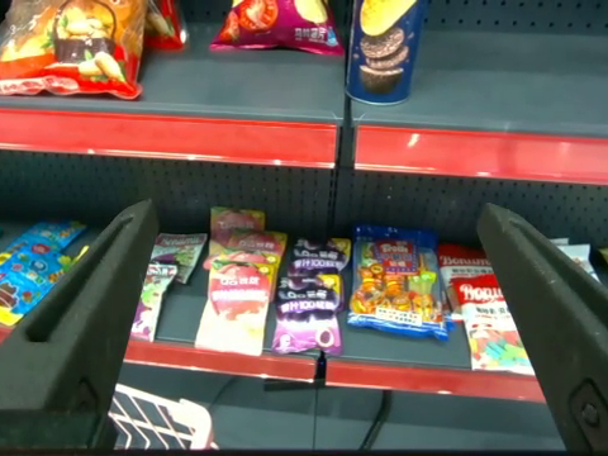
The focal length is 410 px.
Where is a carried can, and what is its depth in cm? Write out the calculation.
Pixel: (386, 19)
Opposite edges: (351, 47), (415, 53)
Apparent span = sqrt((415 - 351)**2 + (53 - 47)**2) = 64 px
Actual span ~ 6.0 cm
Depth = focal length * actual span / apparent span = 410 * 6.0 / 64 = 38.4 cm
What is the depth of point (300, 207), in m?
0.817
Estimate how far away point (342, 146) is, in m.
0.388
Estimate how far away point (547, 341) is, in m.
0.094
